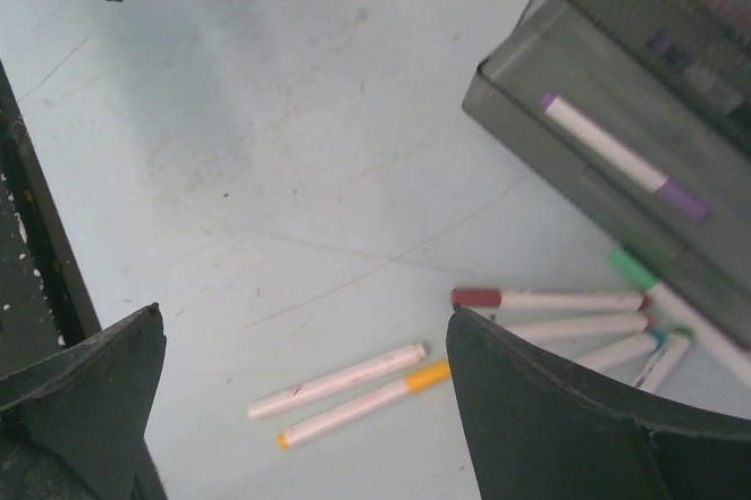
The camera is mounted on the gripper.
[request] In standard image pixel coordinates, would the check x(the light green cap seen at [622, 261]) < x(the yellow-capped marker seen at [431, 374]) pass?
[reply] No.
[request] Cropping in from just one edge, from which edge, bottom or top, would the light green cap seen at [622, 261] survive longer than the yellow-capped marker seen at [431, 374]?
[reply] Bottom.
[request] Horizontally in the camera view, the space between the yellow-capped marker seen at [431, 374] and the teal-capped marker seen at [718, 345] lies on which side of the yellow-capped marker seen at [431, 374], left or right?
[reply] Right.
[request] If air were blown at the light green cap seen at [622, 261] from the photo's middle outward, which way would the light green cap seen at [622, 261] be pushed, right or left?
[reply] Right.
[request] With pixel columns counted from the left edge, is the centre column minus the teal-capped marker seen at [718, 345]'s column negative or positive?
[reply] Negative.
